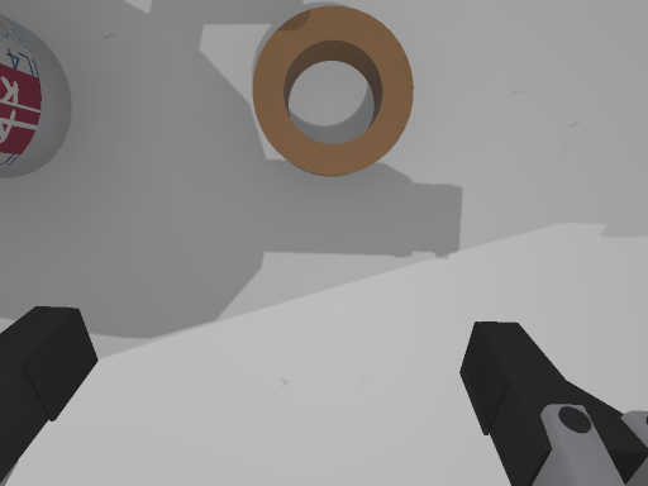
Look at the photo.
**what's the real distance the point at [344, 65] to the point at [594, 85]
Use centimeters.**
9.4 centimeters

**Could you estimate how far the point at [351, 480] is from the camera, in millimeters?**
160 millimeters

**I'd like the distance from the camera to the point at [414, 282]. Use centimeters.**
14.7 centimeters

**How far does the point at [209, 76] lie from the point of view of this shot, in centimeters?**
13.4 centimeters

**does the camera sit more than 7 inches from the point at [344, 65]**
No

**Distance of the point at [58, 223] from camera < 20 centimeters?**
Yes

